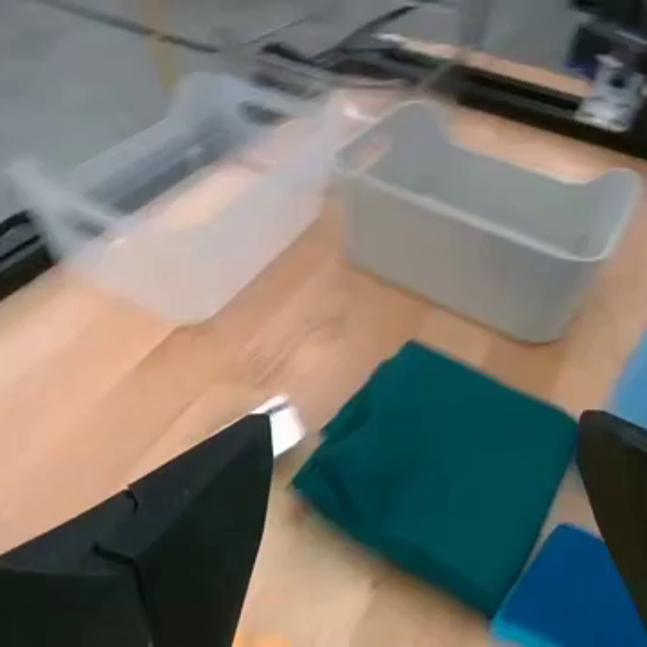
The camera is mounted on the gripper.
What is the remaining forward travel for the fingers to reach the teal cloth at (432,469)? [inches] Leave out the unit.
6.5
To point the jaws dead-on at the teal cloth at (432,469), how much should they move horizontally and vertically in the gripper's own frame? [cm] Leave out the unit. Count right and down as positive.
(2.3, 11.8)
